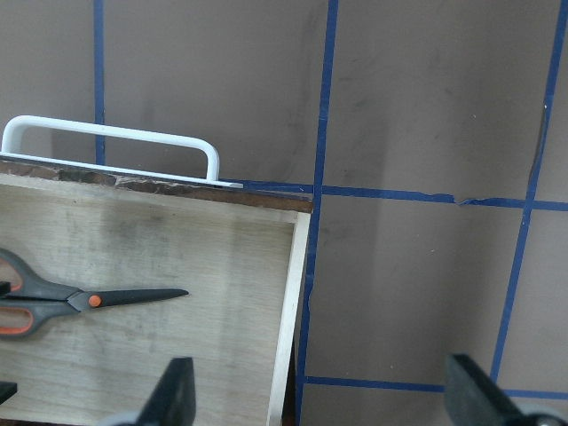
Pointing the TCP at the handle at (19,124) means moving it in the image up.
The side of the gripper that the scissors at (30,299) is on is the left.
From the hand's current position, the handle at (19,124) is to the left.
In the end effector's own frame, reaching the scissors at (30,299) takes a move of 23 centimetres to the left, 3 centimetres down and 18 centimetres forward.
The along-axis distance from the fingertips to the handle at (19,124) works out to 15 centimetres.
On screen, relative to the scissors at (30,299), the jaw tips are lower.
